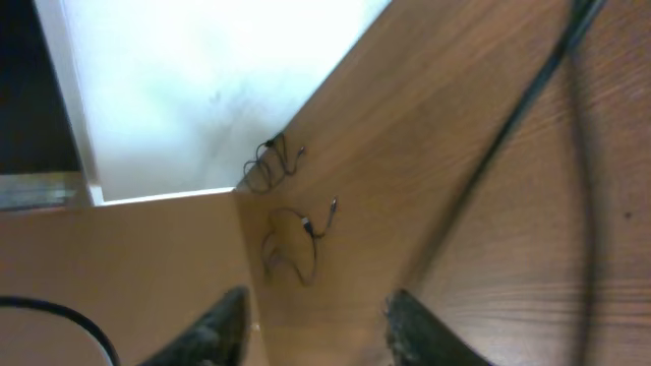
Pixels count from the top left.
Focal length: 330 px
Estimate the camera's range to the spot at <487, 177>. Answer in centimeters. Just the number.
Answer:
34.9
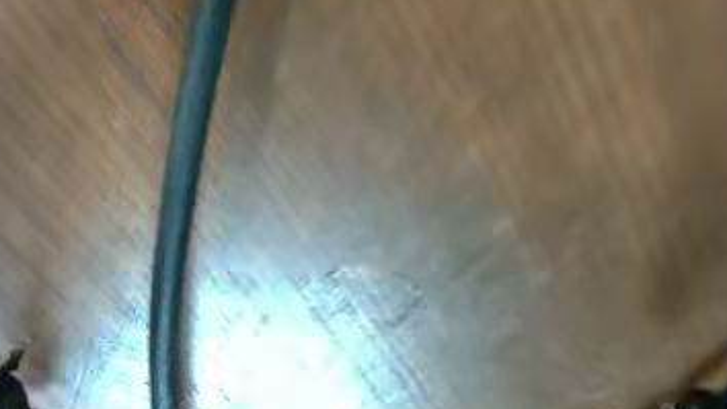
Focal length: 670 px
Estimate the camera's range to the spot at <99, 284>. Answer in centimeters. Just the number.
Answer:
9.2
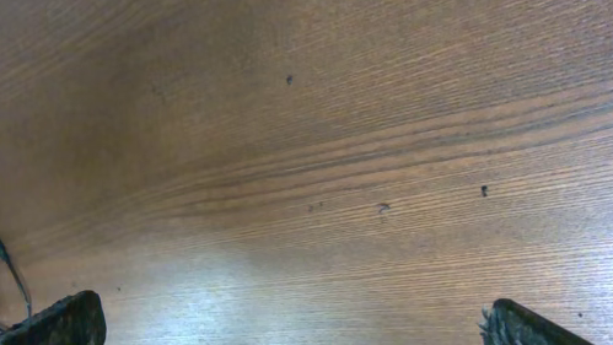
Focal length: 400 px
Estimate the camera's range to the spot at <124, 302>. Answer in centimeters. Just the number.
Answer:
40.8
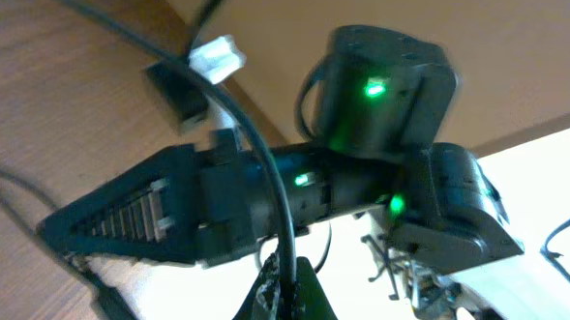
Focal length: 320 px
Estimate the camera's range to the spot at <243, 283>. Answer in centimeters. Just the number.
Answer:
59.3
